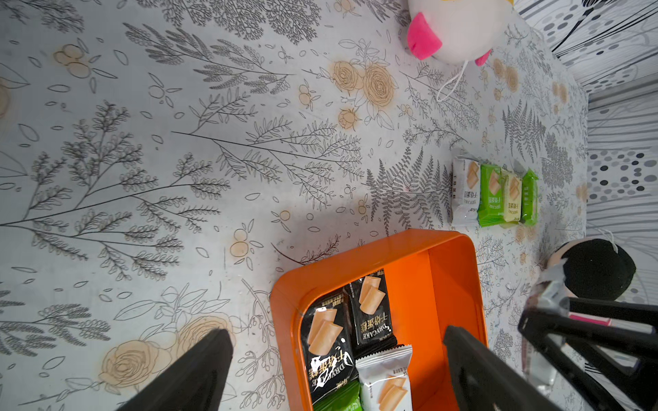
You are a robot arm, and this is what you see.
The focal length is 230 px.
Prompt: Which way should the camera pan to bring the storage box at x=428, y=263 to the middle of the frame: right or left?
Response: Right

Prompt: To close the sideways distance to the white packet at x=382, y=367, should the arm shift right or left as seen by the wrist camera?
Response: Right

